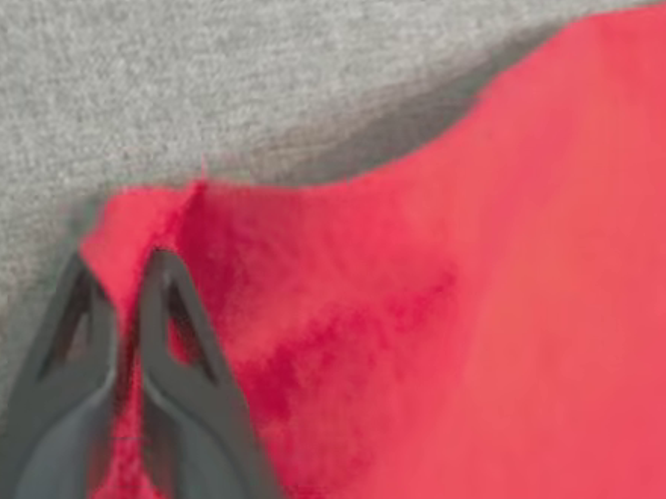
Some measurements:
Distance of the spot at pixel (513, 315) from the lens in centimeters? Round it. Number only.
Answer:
15
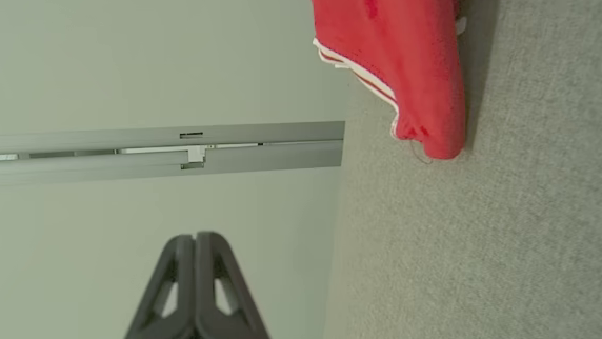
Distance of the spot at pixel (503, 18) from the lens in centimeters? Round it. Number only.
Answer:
20
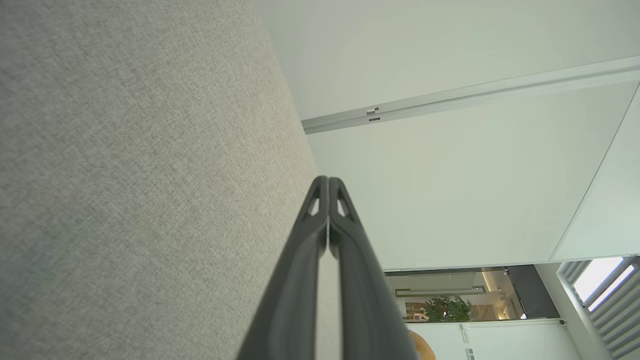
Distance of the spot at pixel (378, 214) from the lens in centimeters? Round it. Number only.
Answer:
99
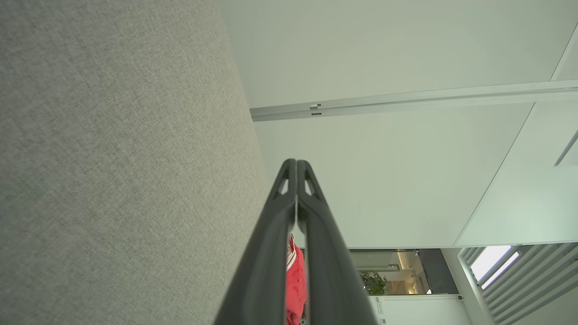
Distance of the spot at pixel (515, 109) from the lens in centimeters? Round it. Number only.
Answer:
66
